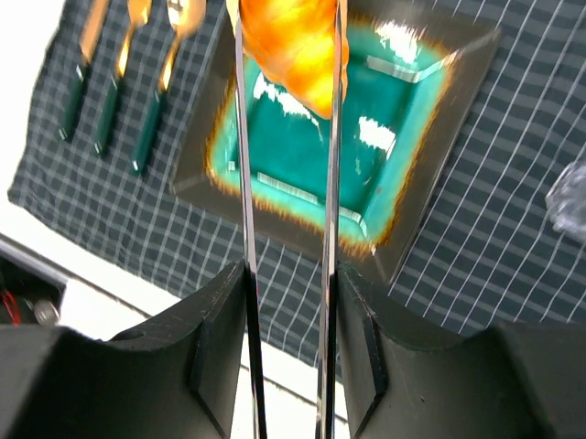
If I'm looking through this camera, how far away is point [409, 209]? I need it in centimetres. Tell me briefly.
Point [409, 209] has a depth from the camera of 27.8 centimetres.

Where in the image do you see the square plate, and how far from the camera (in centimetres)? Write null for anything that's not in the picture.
[463, 64], 25.8 centimetres

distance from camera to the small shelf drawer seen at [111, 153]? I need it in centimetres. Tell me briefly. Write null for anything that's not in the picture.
null

